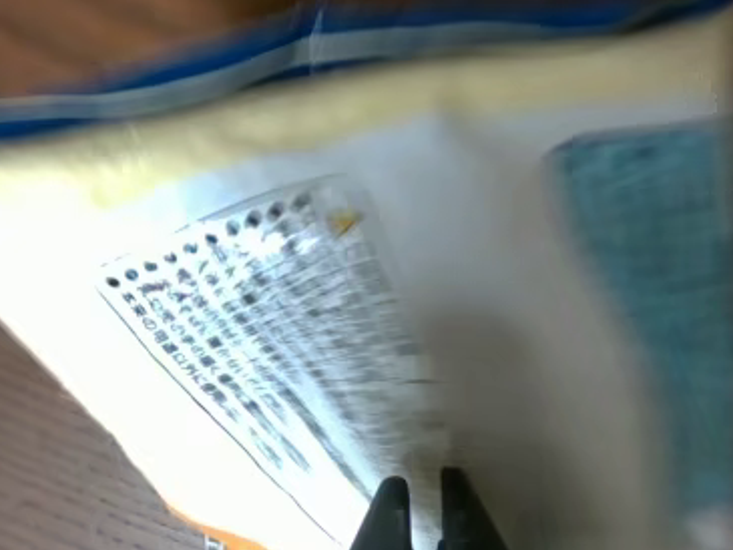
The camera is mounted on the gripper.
[request] Report the depth value at point (300, 330). (Unit: meters) Format: JSON
[reply] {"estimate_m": 0.128}
[request] Report the depth value at point (609, 328). (Unit: meters) Format: JSON
[reply] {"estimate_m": 0.127}
[request] Report the depth value at point (404, 227). (Unit: meters) Format: JSON
[reply] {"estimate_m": 0.125}
[request] Report the depth value at point (629, 71). (Unit: meters) Format: JSON
[reply] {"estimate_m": 0.116}
